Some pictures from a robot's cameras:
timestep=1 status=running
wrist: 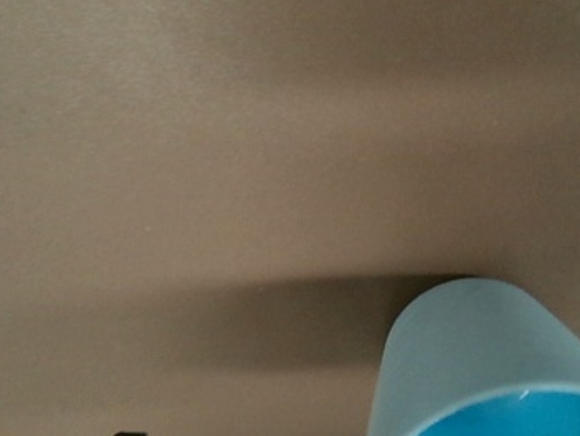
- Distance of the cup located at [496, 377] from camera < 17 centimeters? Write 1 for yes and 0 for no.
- 1
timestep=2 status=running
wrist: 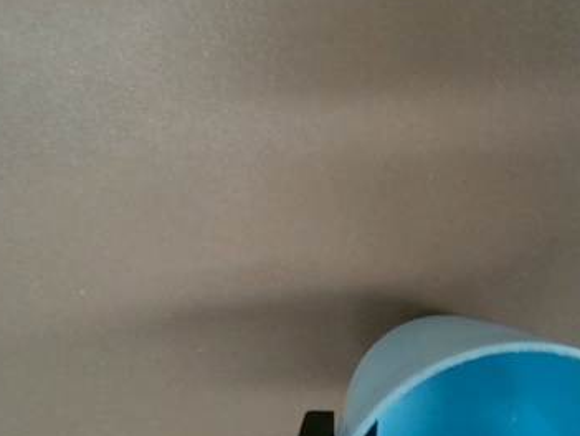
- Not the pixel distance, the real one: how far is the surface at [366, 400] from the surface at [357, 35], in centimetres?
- Approx. 9.7 centimeters
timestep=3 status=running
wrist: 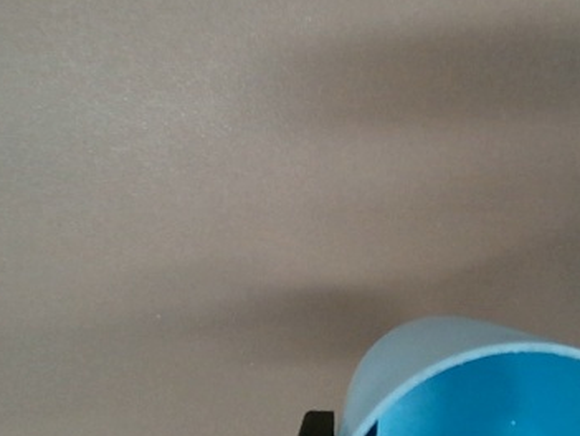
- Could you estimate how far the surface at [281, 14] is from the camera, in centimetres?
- Approx. 22.3 centimeters
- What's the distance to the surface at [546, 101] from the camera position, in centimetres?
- Approx. 21.6 centimeters
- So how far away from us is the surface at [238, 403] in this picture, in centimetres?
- Approx. 25.4 centimeters
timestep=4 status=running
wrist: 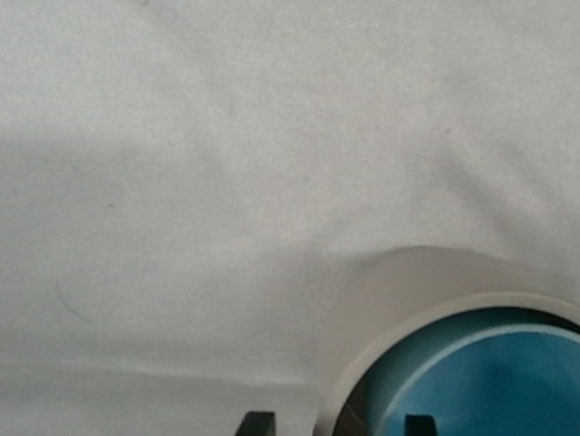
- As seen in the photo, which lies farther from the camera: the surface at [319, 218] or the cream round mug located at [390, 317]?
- The surface at [319, 218]
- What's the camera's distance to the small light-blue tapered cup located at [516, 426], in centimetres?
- Approx. 20.6 centimeters
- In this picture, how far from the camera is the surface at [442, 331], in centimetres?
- Approx. 17.2 centimeters
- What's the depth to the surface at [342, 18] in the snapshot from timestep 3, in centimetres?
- Approx. 22.1 centimeters
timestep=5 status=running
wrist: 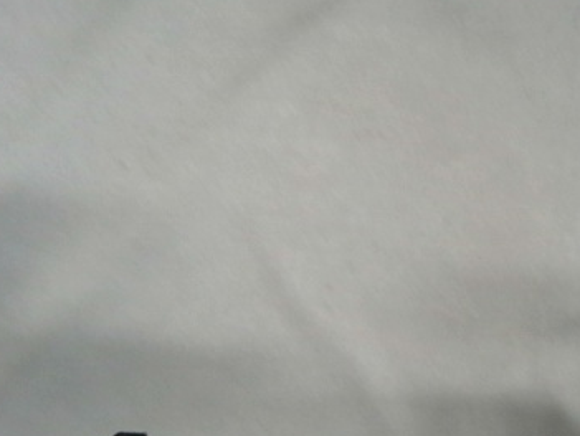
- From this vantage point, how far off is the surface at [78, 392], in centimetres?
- Approx. 29.0 centimeters
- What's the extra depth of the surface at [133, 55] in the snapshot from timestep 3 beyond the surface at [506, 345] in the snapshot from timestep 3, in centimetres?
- Approx. 10.0 centimeters
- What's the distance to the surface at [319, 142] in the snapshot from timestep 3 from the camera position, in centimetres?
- Approx. 23.0 centimeters
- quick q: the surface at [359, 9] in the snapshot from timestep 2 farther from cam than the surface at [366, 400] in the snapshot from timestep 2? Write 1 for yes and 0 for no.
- 1
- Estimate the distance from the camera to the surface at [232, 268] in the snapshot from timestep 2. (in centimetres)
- Approx. 19.8 centimeters
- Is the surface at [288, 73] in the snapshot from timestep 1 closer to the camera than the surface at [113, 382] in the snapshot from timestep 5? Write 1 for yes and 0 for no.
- 1
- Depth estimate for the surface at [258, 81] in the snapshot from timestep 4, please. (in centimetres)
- Approx. 22.8 centimeters
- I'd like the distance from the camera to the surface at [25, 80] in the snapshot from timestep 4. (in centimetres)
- Approx. 23.0 centimeters
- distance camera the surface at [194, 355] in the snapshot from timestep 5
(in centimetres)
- Approx. 28.8 centimeters
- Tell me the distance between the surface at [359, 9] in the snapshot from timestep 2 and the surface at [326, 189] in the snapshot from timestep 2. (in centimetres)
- Approx. 5.1 centimeters
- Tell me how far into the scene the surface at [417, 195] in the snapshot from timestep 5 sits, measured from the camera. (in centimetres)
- Approx. 28.3 centimeters
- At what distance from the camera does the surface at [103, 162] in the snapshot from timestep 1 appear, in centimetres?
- Approx. 20.3 centimeters
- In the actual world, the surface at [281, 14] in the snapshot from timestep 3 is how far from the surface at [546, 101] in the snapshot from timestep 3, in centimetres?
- Approx. 9.7 centimeters
